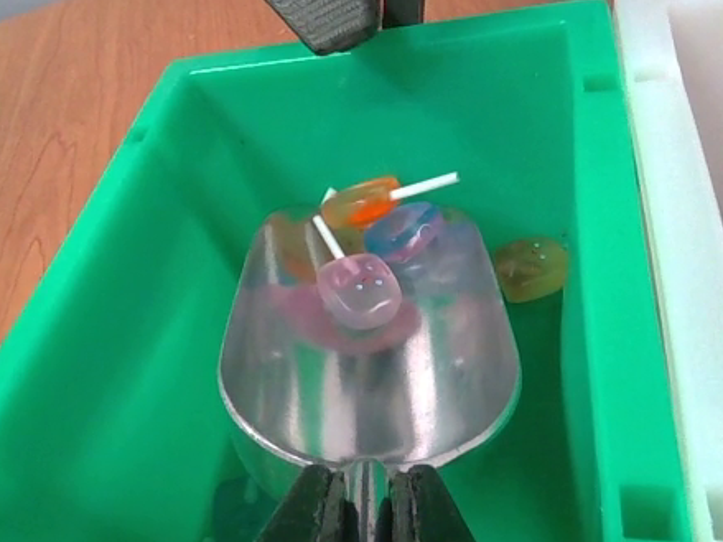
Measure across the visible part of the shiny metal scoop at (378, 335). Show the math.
Physical span: about 5.6 cm
Endpoints: (219, 365), (504, 312)
Span in pixels = sqrt((504 - 219)^2 + (365 - 312)^2) = 290 px
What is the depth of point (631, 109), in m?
0.123
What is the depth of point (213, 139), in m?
0.184
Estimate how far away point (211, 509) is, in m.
0.170
